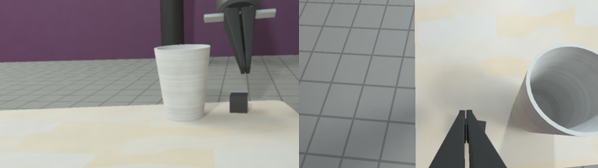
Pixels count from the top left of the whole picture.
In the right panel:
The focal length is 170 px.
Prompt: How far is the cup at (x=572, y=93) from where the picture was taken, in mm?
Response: 166 mm

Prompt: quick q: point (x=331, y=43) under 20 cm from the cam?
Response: no

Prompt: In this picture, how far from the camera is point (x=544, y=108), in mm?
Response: 204 mm

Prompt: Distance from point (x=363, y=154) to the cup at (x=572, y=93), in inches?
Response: 10.0 in

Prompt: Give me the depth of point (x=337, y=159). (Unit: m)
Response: 0.221 m

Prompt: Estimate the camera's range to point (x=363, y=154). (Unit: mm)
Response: 219 mm

